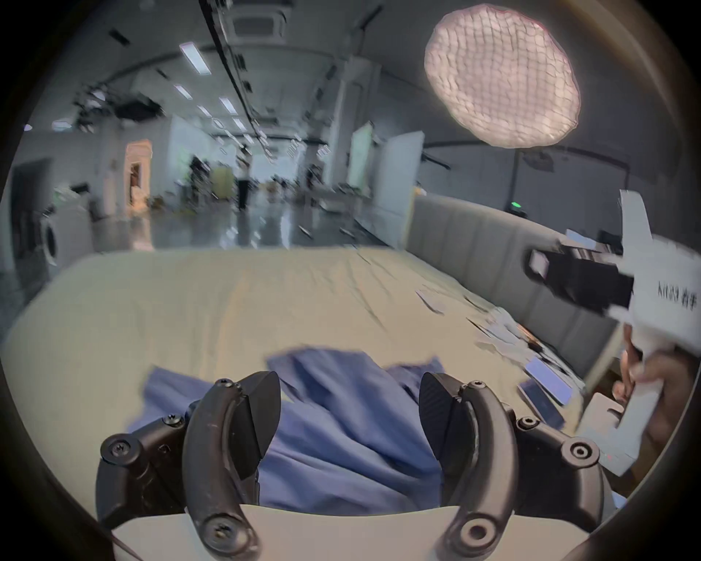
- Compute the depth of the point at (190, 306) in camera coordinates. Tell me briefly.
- The depth is 1.4 feet.
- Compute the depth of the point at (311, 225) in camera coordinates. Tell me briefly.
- The depth is 11.9 feet.
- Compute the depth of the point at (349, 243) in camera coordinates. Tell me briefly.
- The depth is 10.2 feet.
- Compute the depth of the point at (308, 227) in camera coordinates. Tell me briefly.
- The depth is 11.8 feet.
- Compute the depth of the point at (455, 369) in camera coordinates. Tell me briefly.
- The depth is 1.3 feet.
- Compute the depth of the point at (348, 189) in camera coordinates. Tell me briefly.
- The depth is 11.1 feet.
